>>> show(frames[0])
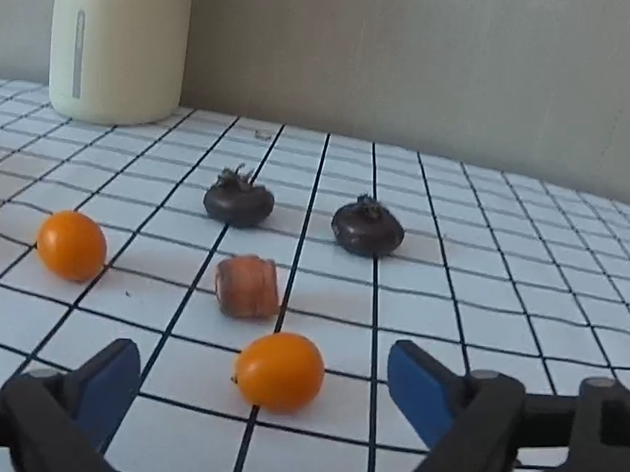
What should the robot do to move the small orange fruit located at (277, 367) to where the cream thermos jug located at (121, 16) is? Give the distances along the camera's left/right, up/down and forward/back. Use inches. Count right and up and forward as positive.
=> [-5.1, 9.1, 9.4]
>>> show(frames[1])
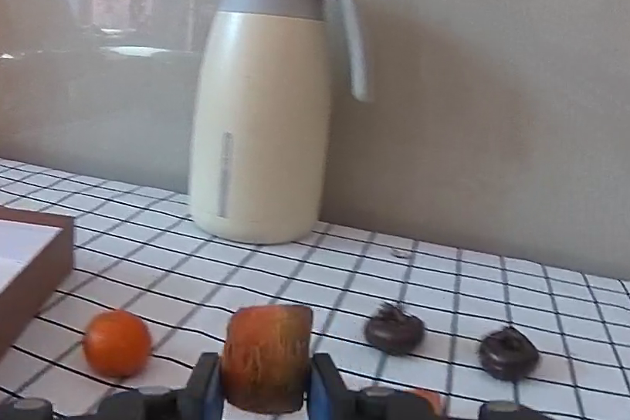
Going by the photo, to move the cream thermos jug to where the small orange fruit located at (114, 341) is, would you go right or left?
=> left
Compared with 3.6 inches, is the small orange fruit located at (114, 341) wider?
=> no
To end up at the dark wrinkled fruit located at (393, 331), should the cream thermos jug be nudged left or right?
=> right
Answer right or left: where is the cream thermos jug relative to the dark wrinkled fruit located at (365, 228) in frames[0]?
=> left
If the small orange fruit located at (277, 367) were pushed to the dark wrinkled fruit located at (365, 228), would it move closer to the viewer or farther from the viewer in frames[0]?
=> farther
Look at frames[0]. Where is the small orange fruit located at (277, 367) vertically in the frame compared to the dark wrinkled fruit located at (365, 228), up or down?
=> down
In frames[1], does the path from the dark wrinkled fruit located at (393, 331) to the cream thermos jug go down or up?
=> up
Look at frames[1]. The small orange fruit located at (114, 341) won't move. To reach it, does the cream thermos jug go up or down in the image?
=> down
